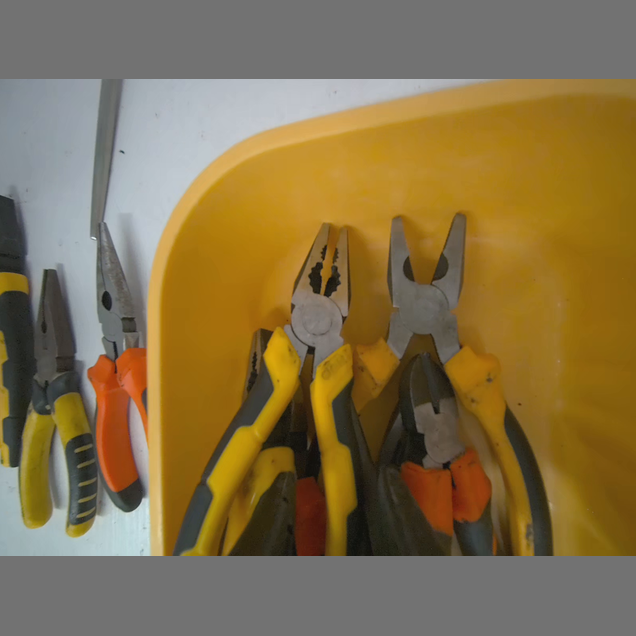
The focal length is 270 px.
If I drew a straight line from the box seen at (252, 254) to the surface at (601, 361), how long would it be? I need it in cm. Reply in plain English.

They're about 14.4 cm apart.

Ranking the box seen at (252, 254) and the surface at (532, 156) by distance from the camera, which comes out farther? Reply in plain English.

The box seen at (252, 254) is further.

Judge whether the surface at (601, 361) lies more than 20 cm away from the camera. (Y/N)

N

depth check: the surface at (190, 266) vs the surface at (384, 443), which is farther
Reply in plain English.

It would be the surface at (384, 443).

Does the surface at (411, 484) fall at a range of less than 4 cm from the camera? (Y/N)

N

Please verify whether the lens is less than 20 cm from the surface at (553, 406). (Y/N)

Y

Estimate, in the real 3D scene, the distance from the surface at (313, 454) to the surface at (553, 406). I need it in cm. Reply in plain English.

Best guess: 10.5 cm.

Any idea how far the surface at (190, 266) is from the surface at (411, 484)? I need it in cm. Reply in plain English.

~11.3 cm

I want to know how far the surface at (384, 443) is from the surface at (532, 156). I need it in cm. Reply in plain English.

About 10.9 cm.

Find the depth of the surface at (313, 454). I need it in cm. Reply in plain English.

10.8 cm from the camera.

